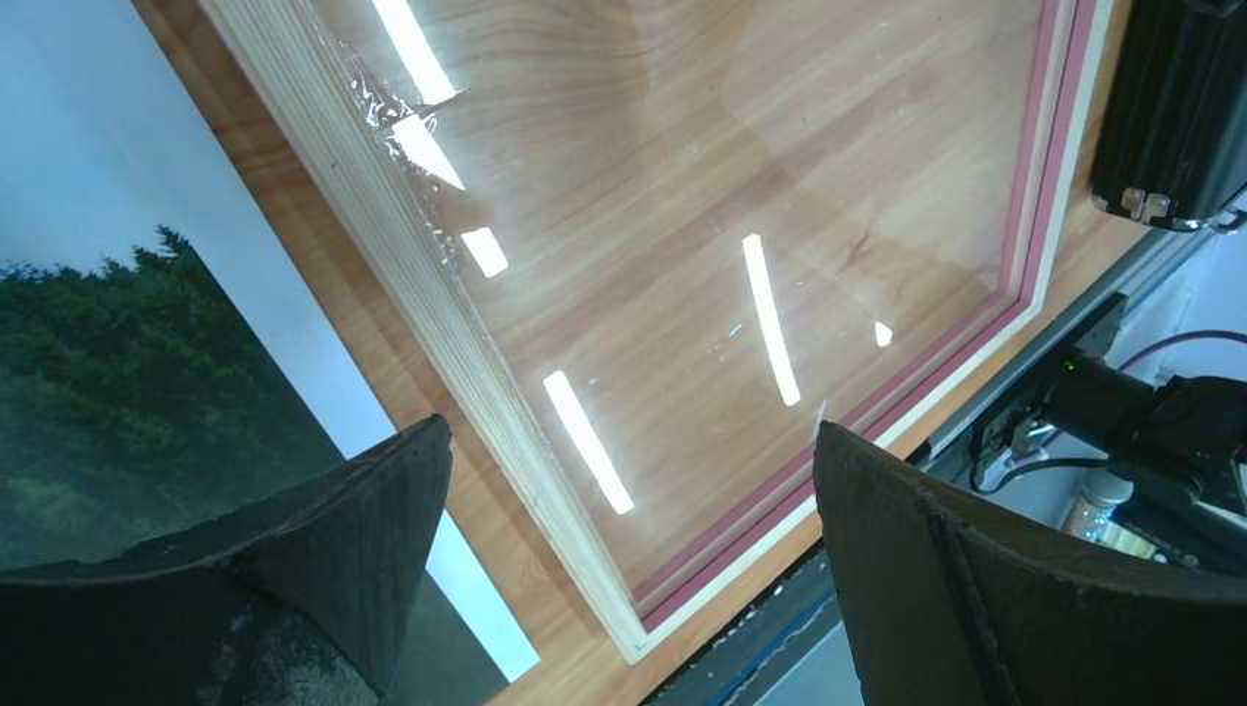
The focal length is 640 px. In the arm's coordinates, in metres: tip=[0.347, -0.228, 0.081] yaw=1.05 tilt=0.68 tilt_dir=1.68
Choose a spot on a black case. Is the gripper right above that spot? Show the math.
Black case: pixel (1171, 150)
Where the gripper would land: (505, 321)
Gap right in the picture ≈ 0.393 m
Gap up in the picture ≈ 0.022 m
Picture right, in the arm's axes = (cos(yaw), sin(yaw)) = (cos(1.05), sin(1.05)) = (0.498, 0.867)
Picture up, in the arm's axes = (-sin(yaw), cos(yaw)) = (-0.867, 0.498)
Move = gap right * picture right + gap up * picture up = 0.393 * (0.498, 0.867) + 0.022 * (-0.867, 0.498) = (0.177, 0.352) m
Target = tip + move = (0.347, -0.228) + (0.177, 0.352) = (0.524, 0.124) m
Distance to move = sqrt(0.177^2 + 0.352^2) = 0.394 m
Lined up (within 0.02 m)? 0.394 >= 0.02, so no
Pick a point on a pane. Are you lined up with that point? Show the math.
Pane: pixel (708, 172)
Where the gripper would land: (505, 321)
Gap right in the picture ≈ 0.079 m
Gap up in the picture ≈ 0.037 m
Picture right, in the arm's axes = (cos(yaw), sin(yaw)) = (cos(1.05), sin(1.05)) = (0.498, 0.867)
Picture up, in the arm's axes = (-sin(yaw), cos(yaw)) = (-0.867, 0.498)
Move = gap right * picture right + gap up * picture up = 0.079 * (0.498, 0.867) + 0.037 * (-0.867, 0.498) = (0.007, 0.087) m
Target = tip + move = (0.347, -0.228) + (0.007, 0.087) = (0.354, -0.141) m
Distance to move = sqrt(0.007^2 + 0.087^2) = 0.087 m
Lined up (within 0.02 m)? 0.087 >= 0.02, so no
